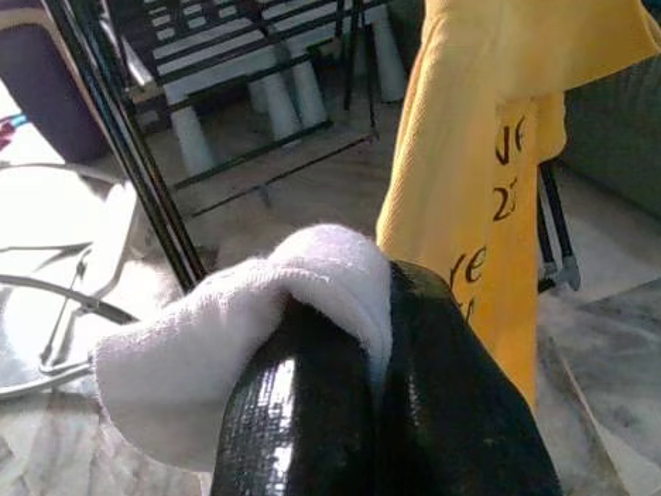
[request] the white cloth located at x=213, y=359 further than 100 millimeters from cam
Reply YES or NO.
[reply] NO
[request] What depth would a depth sensor at the camera report for the point at x=167, y=428?
[reply] 78 millimeters
[request] Between the point at x=353, y=250 and the white cloth located at x=213, y=359, what's the distance?
[reply] 22 millimeters
[request] What's the camera depth reading for the point at x=571, y=481?
[reply] 770 millimeters
[request] How far is the point at x=633, y=314 from where the picture was taken?
[reply] 949 millimeters
[request] Please tell me the depth of the point at x=353, y=250 as seen from the camera.
[reply] 69 millimeters
[request] Depth to the point at x=334, y=250, please.
[reply] 68 millimeters
[request] How far from the point at x=633, y=314 is the point at x=350, y=313?
[reply] 1021 millimeters
